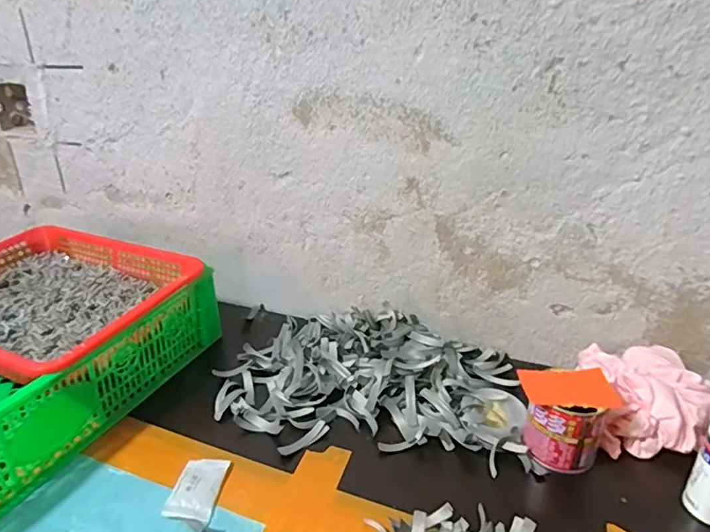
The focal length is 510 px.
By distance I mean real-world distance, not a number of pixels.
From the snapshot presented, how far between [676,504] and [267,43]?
615 mm

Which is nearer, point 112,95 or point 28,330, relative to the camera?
point 28,330

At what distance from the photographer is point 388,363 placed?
0.564m

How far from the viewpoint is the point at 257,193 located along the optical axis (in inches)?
26.37

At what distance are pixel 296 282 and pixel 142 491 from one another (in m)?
0.333

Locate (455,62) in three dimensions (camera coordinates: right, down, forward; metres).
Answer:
(0.102, -0.207, 0.523)

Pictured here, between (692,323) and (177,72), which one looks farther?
(177,72)

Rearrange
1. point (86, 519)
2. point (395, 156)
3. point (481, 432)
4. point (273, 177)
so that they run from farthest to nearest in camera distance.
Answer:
1. point (273, 177)
2. point (395, 156)
3. point (481, 432)
4. point (86, 519)

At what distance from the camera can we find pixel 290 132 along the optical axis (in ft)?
2.022

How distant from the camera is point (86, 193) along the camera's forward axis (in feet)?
2.541

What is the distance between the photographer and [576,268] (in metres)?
0.570

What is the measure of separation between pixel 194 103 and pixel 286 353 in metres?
0.339

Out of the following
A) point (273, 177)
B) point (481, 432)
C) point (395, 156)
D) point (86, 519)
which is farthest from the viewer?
point (273, 177)

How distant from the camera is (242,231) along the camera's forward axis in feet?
2.290

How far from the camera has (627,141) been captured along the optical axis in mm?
504

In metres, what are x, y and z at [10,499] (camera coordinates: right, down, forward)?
(-0.299, 0.203, 0.437)

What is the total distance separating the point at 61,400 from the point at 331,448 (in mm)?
256

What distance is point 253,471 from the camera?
0.473 m

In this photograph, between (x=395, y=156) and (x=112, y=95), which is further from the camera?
(x=112, y=95)

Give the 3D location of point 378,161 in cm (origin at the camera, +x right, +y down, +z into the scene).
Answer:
(2.7, -12.1, 59.4)

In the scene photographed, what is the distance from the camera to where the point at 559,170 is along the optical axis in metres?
0.535

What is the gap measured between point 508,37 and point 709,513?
0.453 meters

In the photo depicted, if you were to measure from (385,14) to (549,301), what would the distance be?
0.363 m
